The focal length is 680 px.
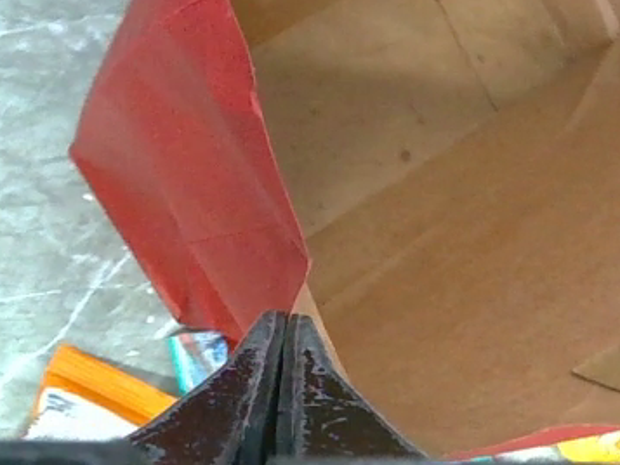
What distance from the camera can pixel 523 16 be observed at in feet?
1.348

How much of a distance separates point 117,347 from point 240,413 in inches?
11.76

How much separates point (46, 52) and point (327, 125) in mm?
157

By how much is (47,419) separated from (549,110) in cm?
32.6

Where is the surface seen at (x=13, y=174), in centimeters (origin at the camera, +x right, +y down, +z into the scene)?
(-15.4, -3.0, 35.4)

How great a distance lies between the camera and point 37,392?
0.353 metres

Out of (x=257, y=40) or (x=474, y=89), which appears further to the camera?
(x=474, y=89)

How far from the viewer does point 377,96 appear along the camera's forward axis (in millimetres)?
401

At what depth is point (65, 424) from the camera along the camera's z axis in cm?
34.1

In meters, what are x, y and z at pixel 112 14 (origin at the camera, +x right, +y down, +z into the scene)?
(-0.108, -0.119, 0.372)

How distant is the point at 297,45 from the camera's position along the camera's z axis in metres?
0.389

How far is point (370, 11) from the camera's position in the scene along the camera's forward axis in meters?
0.397

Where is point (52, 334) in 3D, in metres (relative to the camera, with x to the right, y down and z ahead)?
(-0.136, 0.054, 0.360)

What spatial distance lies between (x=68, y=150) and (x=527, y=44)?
275mm

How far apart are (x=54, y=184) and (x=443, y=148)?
0.732 feet

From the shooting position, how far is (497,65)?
1.359ft

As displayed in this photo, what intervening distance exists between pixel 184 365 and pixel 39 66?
0.178 metres

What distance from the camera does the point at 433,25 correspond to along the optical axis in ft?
1.330

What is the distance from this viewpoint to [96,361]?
1.192ft
